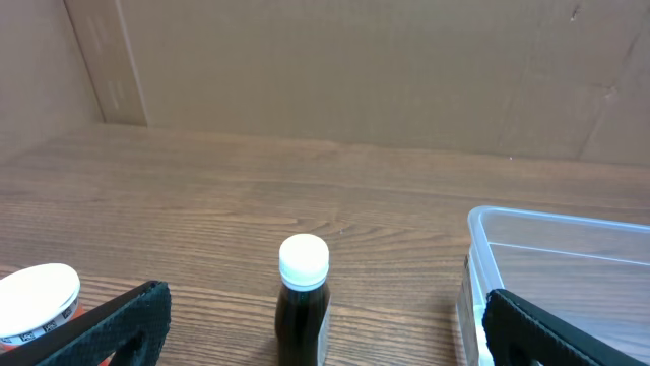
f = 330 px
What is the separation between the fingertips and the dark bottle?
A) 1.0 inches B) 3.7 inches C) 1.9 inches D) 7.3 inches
B
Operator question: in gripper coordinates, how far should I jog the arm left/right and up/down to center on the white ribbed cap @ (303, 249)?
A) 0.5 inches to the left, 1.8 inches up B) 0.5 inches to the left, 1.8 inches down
B
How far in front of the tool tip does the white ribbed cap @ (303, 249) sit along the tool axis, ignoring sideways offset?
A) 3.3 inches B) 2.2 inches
A
